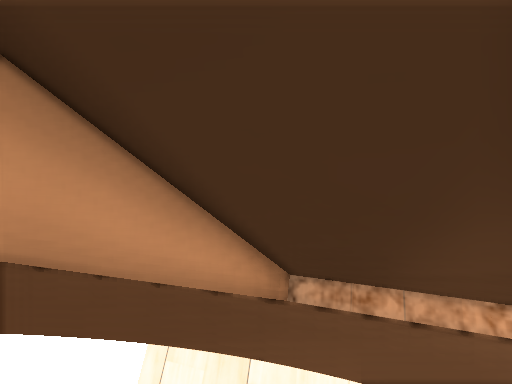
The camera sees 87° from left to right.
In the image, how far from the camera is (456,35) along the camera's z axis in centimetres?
7.6

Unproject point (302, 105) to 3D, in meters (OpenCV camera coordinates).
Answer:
(0.020, -0.036, 0.113)

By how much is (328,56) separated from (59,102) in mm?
133

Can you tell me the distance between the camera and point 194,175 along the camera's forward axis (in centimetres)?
20.4

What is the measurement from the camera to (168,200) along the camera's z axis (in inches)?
8.98

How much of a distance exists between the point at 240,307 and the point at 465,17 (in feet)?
0.319

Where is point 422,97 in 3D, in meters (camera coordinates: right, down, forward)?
(0.061, -0.035, 0.099)

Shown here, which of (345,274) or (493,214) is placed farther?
(345,274)

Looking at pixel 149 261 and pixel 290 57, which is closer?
pixel 290 57

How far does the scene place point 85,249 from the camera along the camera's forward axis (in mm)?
155

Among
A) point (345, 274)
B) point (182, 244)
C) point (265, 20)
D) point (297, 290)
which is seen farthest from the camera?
point (297, 290)

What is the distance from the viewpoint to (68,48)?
103 millimetres

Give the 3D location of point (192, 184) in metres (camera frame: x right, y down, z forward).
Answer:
(-0.053, -0.006, 0.223)

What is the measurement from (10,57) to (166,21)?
0.261 feet

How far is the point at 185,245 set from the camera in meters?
0.257

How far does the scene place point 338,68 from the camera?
0.303 feet

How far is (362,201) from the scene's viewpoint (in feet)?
0.656

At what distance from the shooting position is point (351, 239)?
1.025 feet

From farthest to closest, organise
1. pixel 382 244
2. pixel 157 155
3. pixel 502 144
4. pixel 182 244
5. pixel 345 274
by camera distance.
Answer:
pixel 345 274, pixel 382 244, pixel 182 244, pixel 157 155, pixel 502 144

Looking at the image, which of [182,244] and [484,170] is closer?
[484,170]

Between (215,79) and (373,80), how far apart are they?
0.193 ft

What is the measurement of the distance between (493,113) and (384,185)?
0.074m

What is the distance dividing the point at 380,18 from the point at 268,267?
1.810 feet
